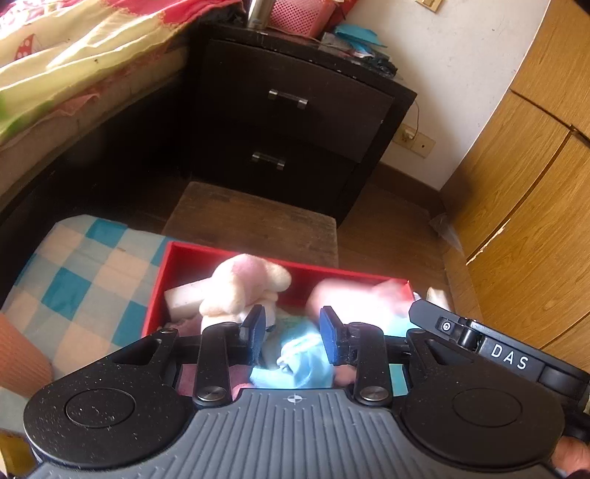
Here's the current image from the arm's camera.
<question>Can you see the box? Answer yes or no.</question>
<answer>yes</answer>
<question>Point to the brown stool, then give the depth in centimetres.</question>
<answer>257,220, 44 cm</answer>
<question>How much distance lies between pixel 257,120 and the dark nightstand seen at 295,110, point to point (centimetres)? No need to be exact.</question>
<answer>10</answer>
